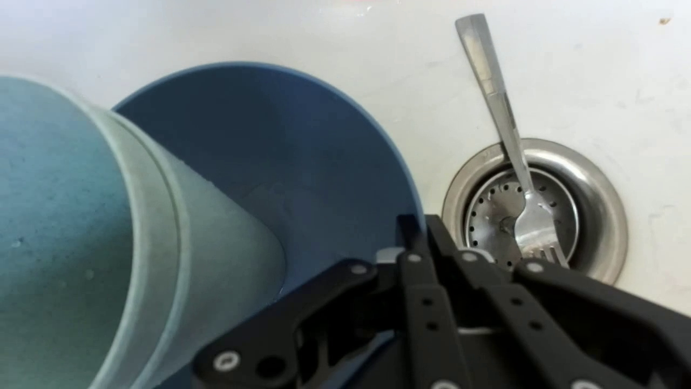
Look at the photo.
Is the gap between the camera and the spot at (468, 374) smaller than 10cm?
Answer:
yep
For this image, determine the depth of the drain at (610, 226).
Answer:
24.7cm
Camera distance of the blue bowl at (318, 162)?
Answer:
20.2cm
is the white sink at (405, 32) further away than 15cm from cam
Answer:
yep
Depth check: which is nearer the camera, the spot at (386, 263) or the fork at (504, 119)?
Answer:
the spot at (386, 263)
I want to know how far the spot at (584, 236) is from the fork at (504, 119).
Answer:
8.9cm
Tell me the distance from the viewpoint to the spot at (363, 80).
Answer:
26.0cm
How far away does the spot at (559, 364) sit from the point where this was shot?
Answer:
7.5cm
